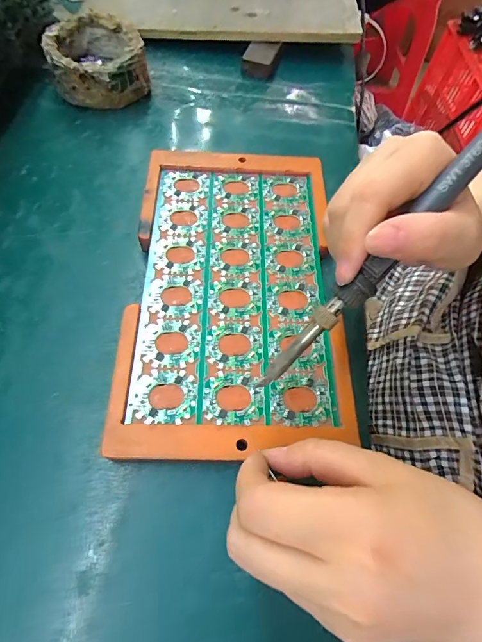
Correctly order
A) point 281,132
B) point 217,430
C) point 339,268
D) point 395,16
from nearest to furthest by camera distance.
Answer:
point 339,268
point 217,430
point 281,132
point 395,16

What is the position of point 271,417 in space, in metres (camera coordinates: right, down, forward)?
(0.018, 0.056, 0.214)

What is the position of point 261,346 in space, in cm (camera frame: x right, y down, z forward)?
(1.3, 1.6, 23.4)

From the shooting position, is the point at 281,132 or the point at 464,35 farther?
the point at 464,35

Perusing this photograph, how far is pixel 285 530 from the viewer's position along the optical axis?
133 mm

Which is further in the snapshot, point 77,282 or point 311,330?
point 77,282

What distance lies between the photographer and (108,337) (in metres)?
0.243

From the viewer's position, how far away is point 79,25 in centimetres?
33.8

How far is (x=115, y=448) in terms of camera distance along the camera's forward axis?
197mm

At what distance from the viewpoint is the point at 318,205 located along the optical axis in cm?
29.4

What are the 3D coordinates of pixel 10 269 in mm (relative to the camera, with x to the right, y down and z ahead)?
(-162, -36, 259)

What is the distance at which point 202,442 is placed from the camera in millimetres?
201

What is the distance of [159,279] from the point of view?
0.825 ft

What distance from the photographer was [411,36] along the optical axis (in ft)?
4.121

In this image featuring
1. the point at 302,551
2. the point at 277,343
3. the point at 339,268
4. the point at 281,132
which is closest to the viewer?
the point at 302,551

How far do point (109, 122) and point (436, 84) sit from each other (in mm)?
1285

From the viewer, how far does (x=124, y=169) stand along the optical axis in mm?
312

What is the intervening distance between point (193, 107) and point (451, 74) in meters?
1.194

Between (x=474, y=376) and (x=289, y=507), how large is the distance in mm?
199

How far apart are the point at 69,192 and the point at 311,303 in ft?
0.693

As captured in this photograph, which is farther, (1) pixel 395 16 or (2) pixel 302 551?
(1) pixel 395 16

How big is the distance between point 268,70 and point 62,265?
28.9 cm

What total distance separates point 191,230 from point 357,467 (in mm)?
193
